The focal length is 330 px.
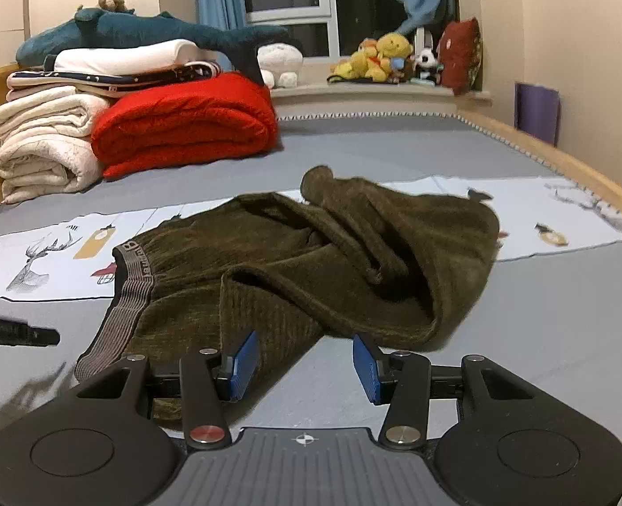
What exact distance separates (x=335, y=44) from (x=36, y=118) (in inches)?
72.50

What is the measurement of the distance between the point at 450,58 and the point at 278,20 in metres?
1.19

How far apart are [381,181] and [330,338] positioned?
1.498 feet

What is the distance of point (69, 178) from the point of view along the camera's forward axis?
0.86m

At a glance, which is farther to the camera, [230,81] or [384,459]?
[230,81]

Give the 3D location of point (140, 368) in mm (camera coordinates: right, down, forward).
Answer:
(-48, 32, 80)

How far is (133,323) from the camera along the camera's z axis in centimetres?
33.3

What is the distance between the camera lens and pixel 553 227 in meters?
0.49

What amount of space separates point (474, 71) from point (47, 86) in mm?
1750

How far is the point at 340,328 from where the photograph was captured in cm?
32.7

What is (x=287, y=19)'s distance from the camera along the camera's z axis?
180.0 cm

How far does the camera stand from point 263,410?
0.26 m

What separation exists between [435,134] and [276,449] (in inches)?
47.04

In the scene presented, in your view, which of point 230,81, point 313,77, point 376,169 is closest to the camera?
point 376,169

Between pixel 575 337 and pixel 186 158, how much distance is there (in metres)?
1.00

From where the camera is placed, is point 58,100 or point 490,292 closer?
point 490,292

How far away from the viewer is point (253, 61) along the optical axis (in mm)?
968

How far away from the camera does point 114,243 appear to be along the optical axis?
1.801ft

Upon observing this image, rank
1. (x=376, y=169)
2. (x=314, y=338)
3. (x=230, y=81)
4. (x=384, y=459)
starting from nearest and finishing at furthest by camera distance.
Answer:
(x=384, y=459)
(x=314, y=338)
(x=376, y=169)
(x=230, y=81)

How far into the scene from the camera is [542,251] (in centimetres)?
43.4

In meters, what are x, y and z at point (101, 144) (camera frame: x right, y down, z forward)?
(-0.646, -0.342, 0.840)

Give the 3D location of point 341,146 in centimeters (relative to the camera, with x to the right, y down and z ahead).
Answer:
(9.1, -32.1, 96.3)
